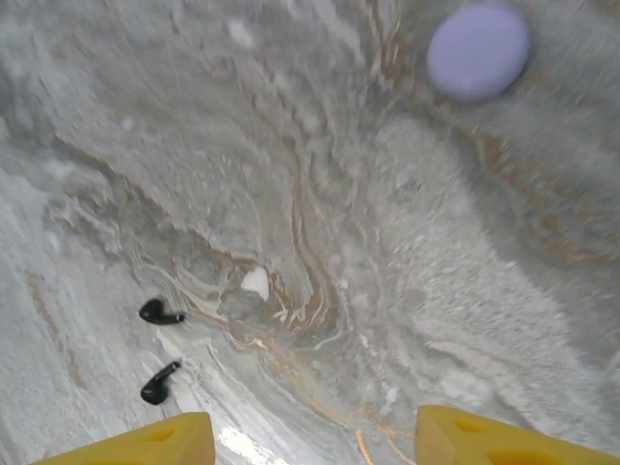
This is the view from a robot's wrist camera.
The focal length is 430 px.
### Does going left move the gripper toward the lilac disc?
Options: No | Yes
No

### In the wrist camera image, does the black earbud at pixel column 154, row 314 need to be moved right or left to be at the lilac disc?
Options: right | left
right

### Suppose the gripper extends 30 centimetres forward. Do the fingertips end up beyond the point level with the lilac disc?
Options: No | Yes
Yes

